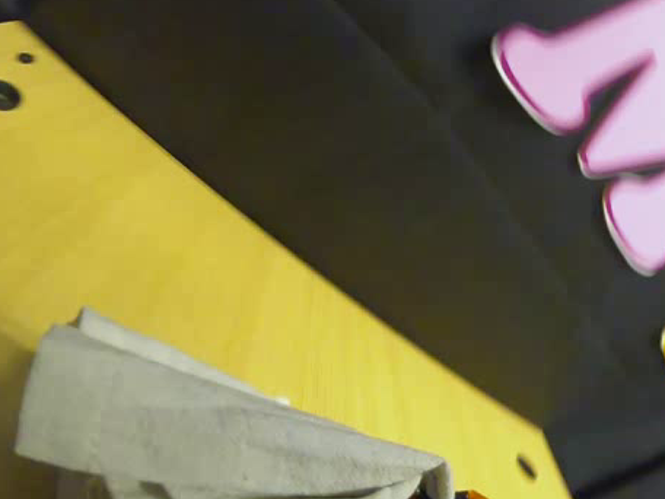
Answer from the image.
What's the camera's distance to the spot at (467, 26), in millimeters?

302

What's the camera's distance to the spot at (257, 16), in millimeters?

326

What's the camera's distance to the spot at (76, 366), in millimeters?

108

